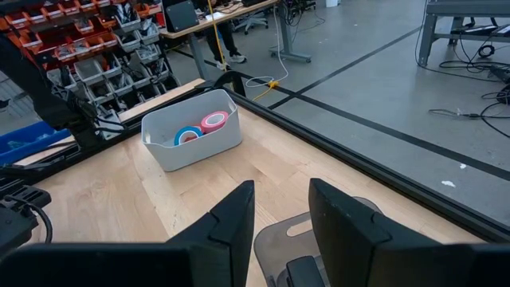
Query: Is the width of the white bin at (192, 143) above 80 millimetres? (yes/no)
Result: Yes.
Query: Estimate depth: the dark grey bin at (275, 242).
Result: 284 millimetres.
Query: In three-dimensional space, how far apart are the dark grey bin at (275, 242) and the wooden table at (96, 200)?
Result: 402 millimetres.
